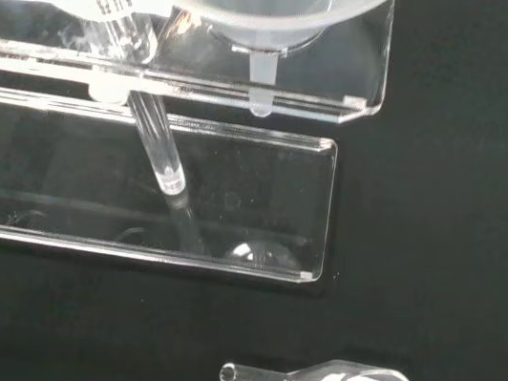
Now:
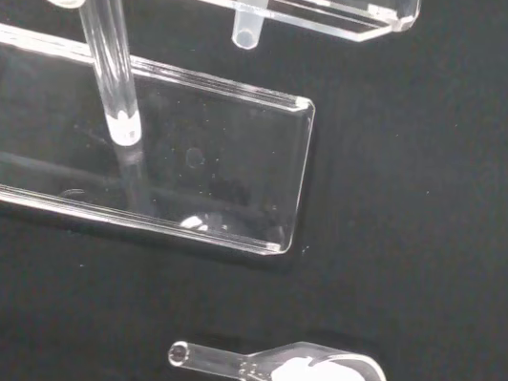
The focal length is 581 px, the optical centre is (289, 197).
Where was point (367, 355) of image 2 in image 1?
[395, 370]
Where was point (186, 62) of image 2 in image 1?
[220, 117]
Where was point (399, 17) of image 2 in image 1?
[368, 105]
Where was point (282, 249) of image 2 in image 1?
[314, 277]
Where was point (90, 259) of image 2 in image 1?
[148, 295]
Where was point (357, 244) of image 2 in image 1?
[382, 268]
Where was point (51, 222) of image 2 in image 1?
[114, 265]
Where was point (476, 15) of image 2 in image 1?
[485, 45]
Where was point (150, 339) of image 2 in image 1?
[203, 362]
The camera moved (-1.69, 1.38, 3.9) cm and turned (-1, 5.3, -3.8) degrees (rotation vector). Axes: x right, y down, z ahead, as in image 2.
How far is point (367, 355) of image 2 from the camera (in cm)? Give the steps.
Same point in image 1: (395, 370)
Lens distortion: small
With the camera's turn undone = (395, 370) rotated by (1, -5.3, 3.8) degrees = (329, 362)
Parallax in x = 329 − 367 = -38 px
Pixels from centre = 329 − 289 = 40 px
Depth = (focal length × move right − pixels from centre × move ahead) ÷ parallax = (581 × (-1.69) − 40 × 3.9) ÷ (-38) = (-981.89 − 156) ÷ (-38) = -1137.89 ÷ (-38) = 29.9 cm
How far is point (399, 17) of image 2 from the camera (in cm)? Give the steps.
Same point in image 1: (368, 105)
Lens distortion: small
With the camera's turn undone = (368, 105) rotated by (1, -5.3, 3.8) degrees = (320, 99)
Parallax in y = 99 − 17 = 82 px
Pixels from centre = 99 − 197 = -98 px
Depth = (focal length × move down − pixels from centre × move ahead) ÷ parallax = (581 × 1.38 − (-98) × 3.9) ÷ 82 = (801.78 − (-382.2)) ÷ 82 = 1183.98 ÷ 82 = 14.4 cm
